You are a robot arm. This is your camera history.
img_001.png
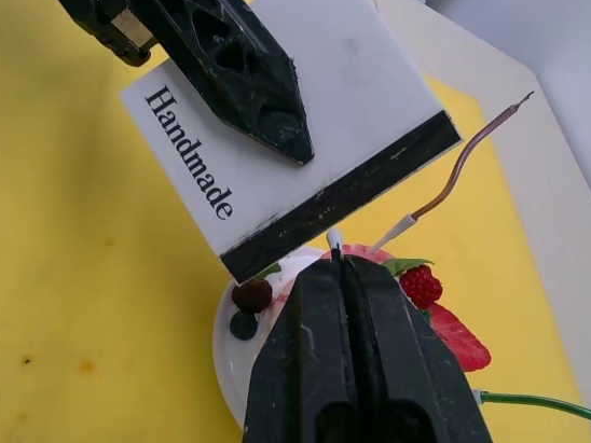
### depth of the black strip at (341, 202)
12.8cm

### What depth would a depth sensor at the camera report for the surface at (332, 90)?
12.6cm

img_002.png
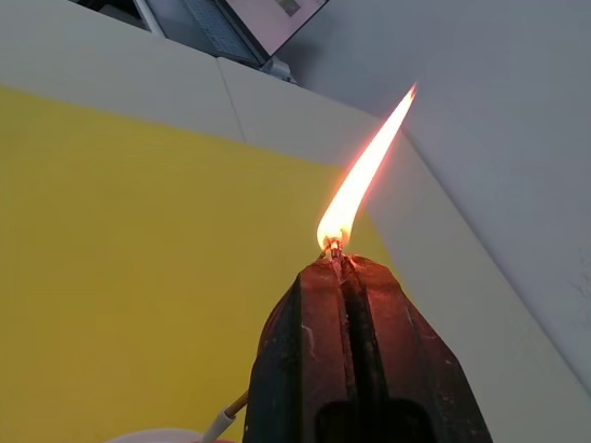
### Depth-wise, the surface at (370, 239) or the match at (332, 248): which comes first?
the match at (332, 248)

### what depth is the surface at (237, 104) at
52.3cm

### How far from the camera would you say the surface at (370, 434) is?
6.2cm

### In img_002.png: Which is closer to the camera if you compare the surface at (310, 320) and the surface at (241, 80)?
the surface at (310, 320)

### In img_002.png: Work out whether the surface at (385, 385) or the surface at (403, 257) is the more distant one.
the surface at (403, 257)

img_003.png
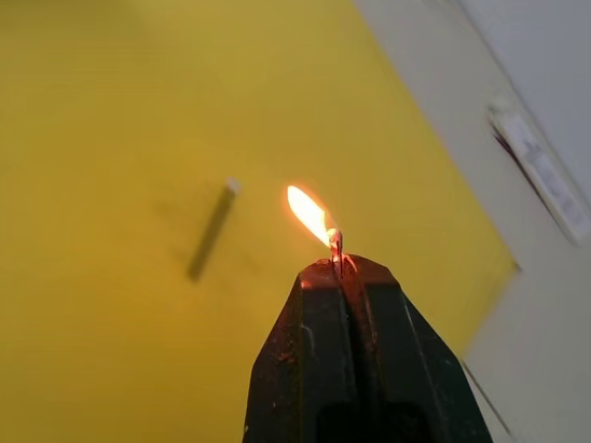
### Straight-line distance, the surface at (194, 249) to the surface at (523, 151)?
41.5cm

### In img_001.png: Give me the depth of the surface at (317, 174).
12.8cm

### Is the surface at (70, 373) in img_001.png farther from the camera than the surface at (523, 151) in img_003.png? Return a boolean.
false

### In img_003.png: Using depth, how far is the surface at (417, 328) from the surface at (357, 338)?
1.0cm

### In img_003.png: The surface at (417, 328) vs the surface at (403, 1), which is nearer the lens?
the surface at (417, 328)

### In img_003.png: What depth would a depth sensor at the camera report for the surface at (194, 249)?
19.0cm

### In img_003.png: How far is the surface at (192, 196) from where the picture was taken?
19.9cm

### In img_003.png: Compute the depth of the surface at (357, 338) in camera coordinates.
6.9cm

